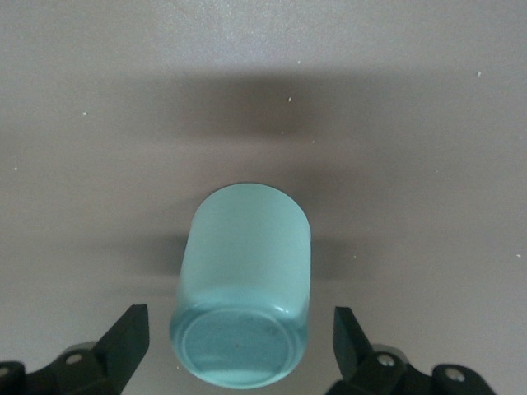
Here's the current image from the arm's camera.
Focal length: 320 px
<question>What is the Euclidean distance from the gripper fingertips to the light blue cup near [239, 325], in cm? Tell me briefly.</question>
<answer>From the end effector fingertips to the light blue cup near [239, 325] it is 4.6 centimeters.</answer>
